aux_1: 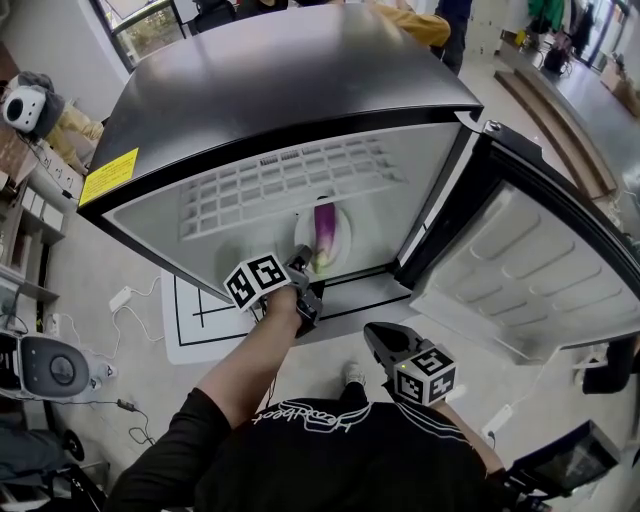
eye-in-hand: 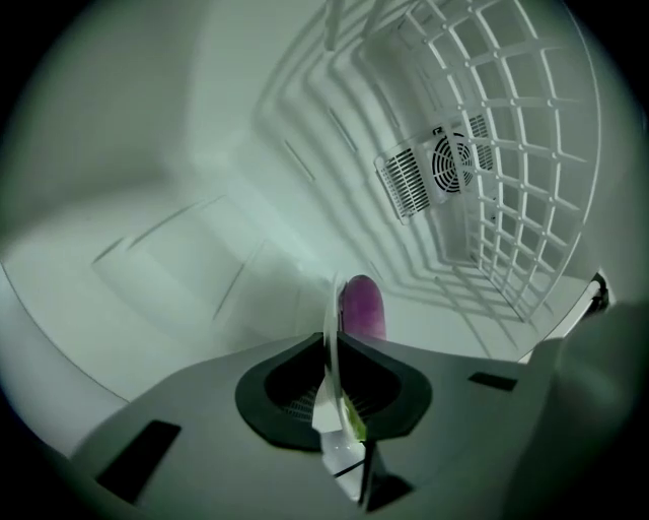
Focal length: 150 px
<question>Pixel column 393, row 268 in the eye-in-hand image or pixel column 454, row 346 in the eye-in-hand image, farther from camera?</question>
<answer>Pixel column 393, row 268 in the eye-in-hand image</answer>
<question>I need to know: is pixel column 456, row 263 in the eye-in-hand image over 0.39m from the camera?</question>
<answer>No</answer>
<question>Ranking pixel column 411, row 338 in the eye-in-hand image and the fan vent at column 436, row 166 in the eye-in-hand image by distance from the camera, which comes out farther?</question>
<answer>Pixel column 411, row 338 in the eye-in-hand image</answer>
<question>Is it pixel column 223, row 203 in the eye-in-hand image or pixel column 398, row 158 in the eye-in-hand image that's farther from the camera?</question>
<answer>Pixel column 398, row 158 in the eye-in-hand image</answer>
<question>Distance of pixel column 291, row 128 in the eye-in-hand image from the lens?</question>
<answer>Around 0.134m</answer>
